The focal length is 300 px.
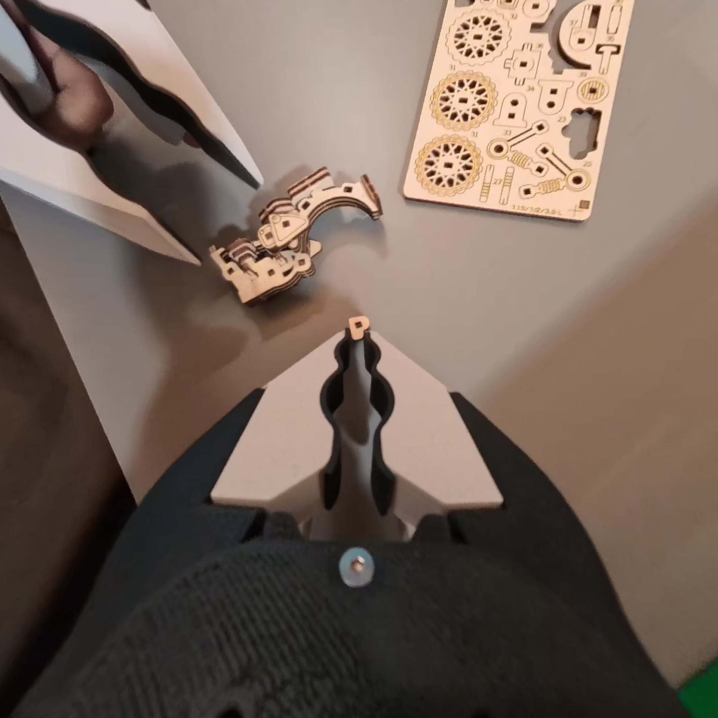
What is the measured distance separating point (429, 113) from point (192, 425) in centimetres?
21.3

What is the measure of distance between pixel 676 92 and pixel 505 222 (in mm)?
100

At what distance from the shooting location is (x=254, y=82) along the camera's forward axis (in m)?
0.182

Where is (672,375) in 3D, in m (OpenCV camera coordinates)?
(0.141, 0.007, 0.135)

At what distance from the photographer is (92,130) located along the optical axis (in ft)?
0.513

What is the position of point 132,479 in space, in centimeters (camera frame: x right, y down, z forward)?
(-12.7, 6.8, 17.0)

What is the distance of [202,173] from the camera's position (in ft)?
0.595

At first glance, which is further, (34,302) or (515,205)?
(34,302)

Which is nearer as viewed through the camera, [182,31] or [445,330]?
[445,330]

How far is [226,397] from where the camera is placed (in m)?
0.166

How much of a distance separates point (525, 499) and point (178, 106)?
179 mm

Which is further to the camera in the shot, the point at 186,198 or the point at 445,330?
the point at 186,198

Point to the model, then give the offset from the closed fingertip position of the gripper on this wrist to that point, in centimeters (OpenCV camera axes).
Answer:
[272,241], offset (-4.1, -4.2, -0.9)

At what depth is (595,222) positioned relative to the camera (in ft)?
0.478

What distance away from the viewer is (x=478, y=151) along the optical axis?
0.155 m

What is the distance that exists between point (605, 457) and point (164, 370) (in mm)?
230

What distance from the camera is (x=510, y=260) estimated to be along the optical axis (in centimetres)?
15.0

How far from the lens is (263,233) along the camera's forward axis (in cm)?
14.5
